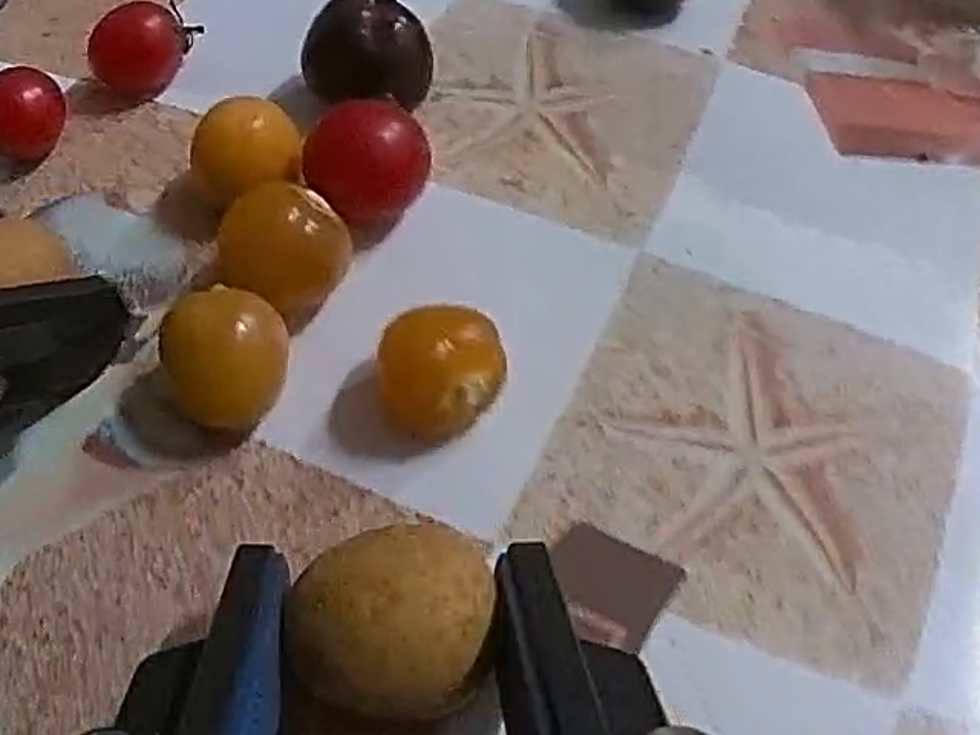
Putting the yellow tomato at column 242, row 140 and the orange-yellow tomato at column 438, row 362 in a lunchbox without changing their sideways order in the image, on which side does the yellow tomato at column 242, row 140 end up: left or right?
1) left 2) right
1) left
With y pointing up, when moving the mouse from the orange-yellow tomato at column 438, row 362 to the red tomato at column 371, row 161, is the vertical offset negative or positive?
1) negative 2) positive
2) positive
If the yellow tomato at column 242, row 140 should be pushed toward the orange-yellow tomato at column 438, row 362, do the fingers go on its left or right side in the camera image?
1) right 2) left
2) left
